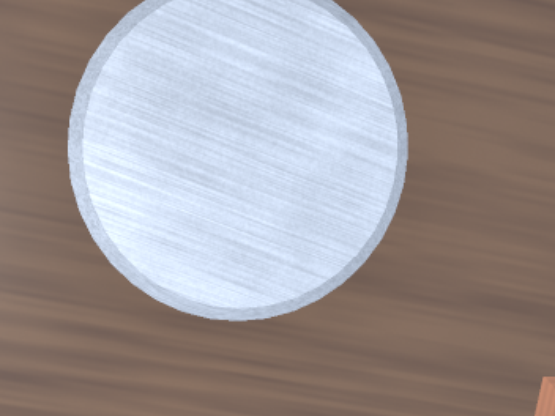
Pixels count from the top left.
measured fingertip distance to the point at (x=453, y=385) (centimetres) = 12.0
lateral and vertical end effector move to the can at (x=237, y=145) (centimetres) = 0.2 to the right, 3.4 up
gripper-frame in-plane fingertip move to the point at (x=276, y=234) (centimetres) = 1.2 to the right, 1.3 up
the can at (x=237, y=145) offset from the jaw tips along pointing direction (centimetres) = 6.1
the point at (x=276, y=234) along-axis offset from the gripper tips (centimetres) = 5.7
